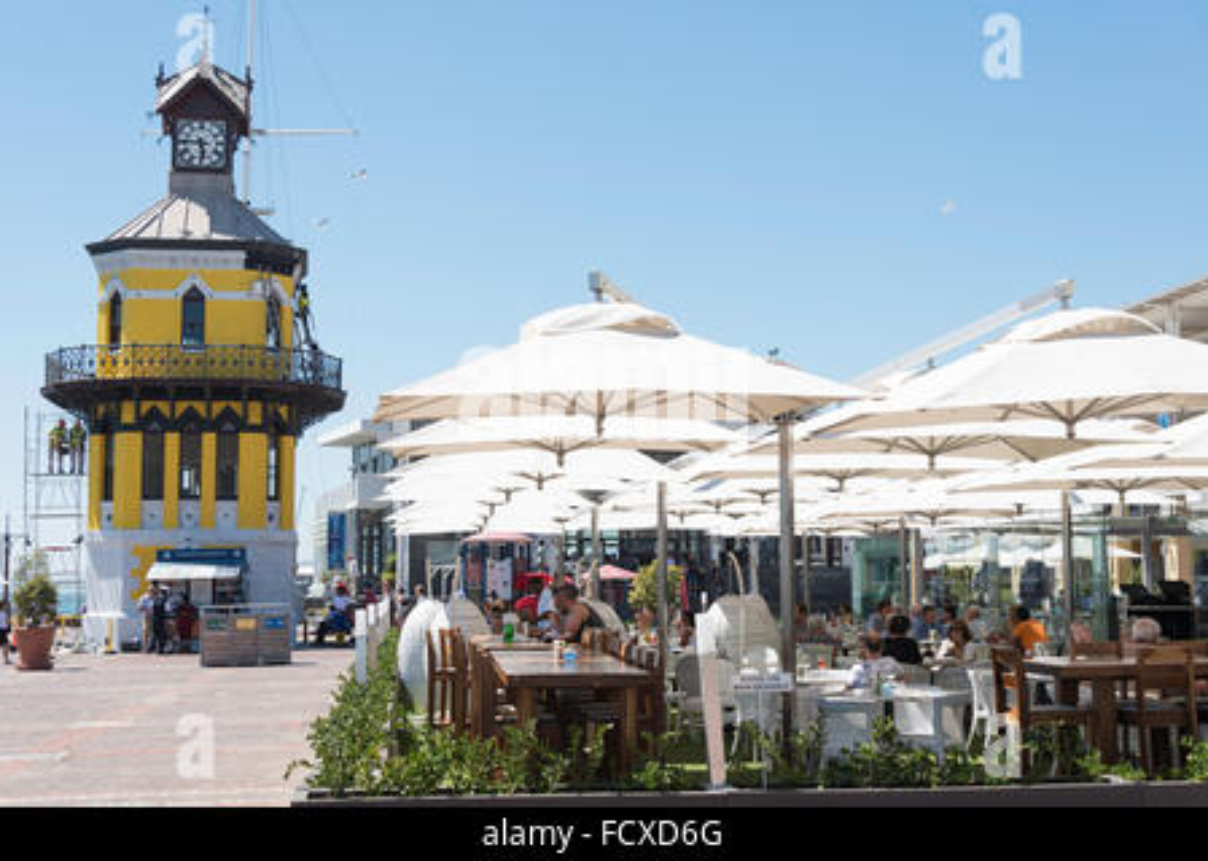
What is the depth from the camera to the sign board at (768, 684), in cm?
1035.2
